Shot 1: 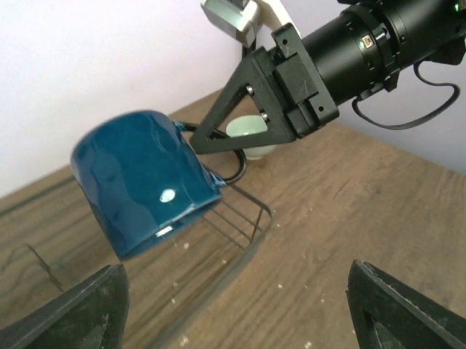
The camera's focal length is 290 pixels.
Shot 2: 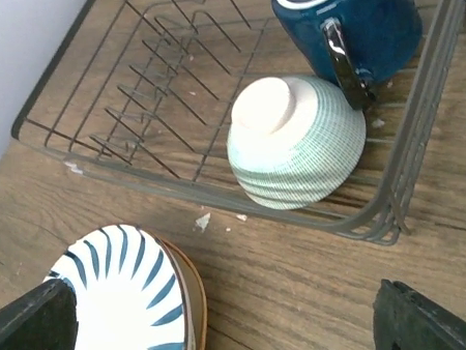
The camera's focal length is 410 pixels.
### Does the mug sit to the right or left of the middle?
Right

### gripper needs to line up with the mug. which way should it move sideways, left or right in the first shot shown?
Left

